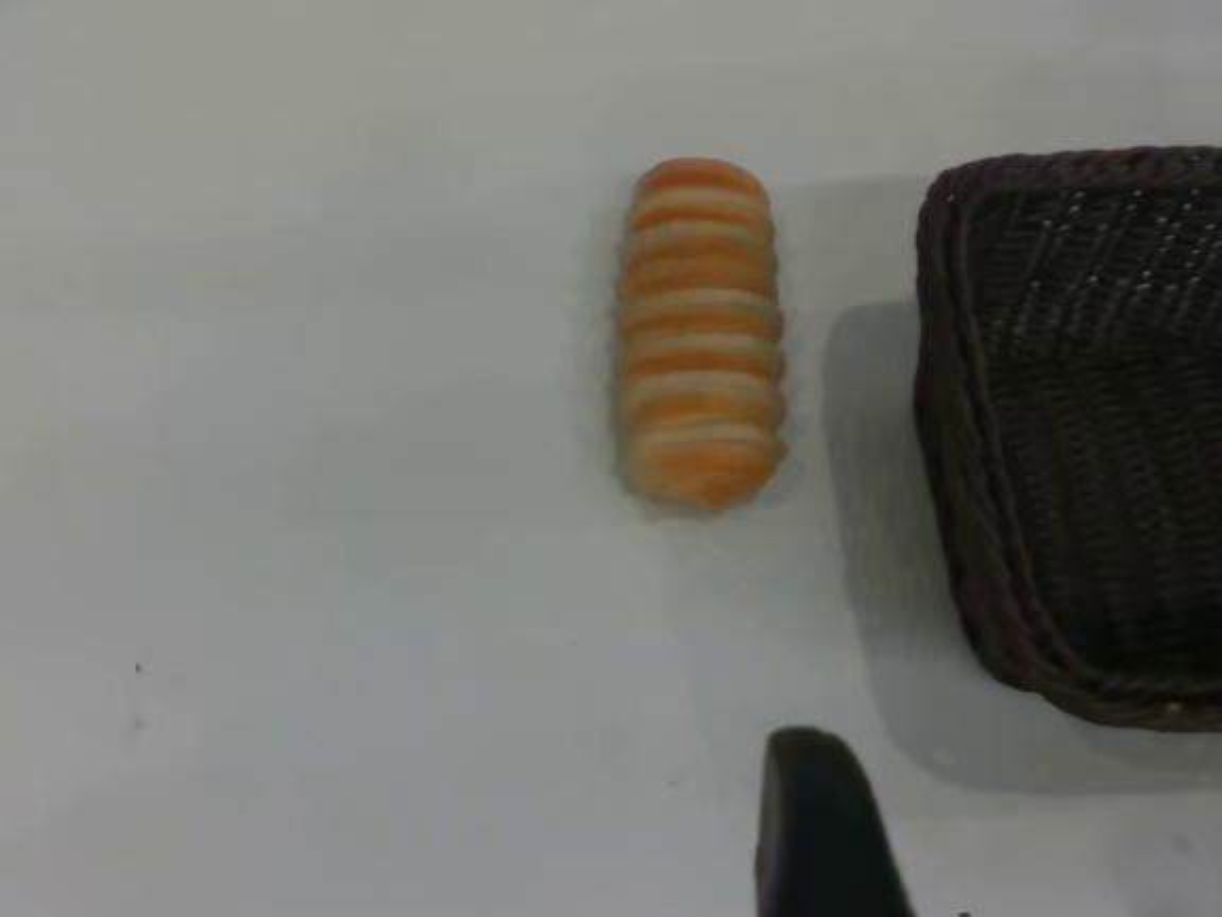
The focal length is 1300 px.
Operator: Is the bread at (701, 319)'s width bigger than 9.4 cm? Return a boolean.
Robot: false
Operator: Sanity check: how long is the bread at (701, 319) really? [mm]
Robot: 141 mm
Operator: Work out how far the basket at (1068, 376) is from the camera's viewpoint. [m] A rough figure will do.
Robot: 0.53 m
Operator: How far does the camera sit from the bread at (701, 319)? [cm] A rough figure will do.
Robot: 49 cm
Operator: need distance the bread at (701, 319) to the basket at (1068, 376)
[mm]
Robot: 155 mm
